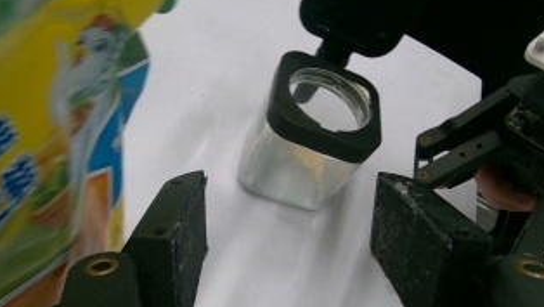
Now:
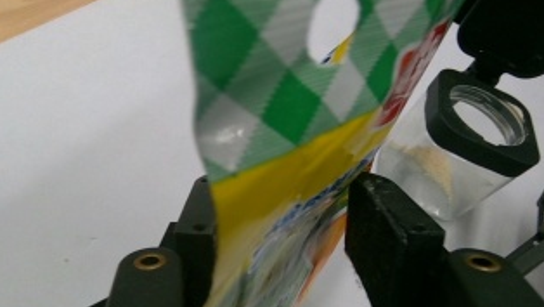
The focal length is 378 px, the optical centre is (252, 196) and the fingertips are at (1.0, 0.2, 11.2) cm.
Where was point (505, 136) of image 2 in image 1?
[356, 118]
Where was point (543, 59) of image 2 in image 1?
[386, 36]
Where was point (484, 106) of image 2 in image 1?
[336, 89]
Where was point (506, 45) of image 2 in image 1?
[350, 24]
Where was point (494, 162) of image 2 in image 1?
[336, 149]
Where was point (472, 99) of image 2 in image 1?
[325, 82]
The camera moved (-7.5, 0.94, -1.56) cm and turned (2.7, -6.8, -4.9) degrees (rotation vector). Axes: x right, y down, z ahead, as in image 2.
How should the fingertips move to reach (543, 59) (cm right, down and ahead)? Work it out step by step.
Match in image 1: (386, 36)
Lens distortion: small
Corrected for the turn = (386, 36) rotated by (-2.7, 6.8, 4.9) degrees = (449, 63)
Disparity in x = 449 − 543 = -94 px
Pixels from centre = 449 − 252 = 197 px
Depth = (focal length × move right − pixels from centre × move ahead) / disparity = (378 × (-7.5) − 197 × (-1.56)) / (-94) = (-2835 − (-307.32)) / (-94) = -2527.68 / (-94) = 26.9 cm
Right of the camera ≈ 20.9 cm
Down from the camera ≈ -9.8 cm
From the fingertips = (right, down, depth) − fingertips = (20.9, -9.8, 26.9) − (1.0, 0.2, 11.2) = (19.9, -10.0, 15.7) cm
If I closed now, would that point be between the fingertips? no
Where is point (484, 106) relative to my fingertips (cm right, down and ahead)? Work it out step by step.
Match in image 1: (336, 89)
Lens distortion: small
Corrected for the turn = (336, 89) rotated by (-2.7, 6.8, 4.9) degrees = (392, 114)
Disparity in x = 392 − 484 = -92 px
Pixels from centre = 392 − 252 = 140 px
Depth = (focal length × move right − pixels from centre × move ahead) / disparity = (378 × (-7.5) − 140 × (-1.56)) / (-92) = (-2835 − (-218.4)) / (-92) = -2616.6 / (-92) = 28.4 cm
Right of the camera = (x − centre x) × depth / focal length = (484 − 252) × 28.4 / 378 = 17.4 cm
Down from the camera = (y − centre y) × depth / focal length = (106 − 196) × 28.4 / 378 = -6.8 cm
From the fingertips = (right, down, depth) − fingertips = (17.4, -6.8, 28.4) − (1.0, 0.2, 11.2) = (16.4, -7.0, 17.2) cm
If I closed now, would that point be between the fingertips? no
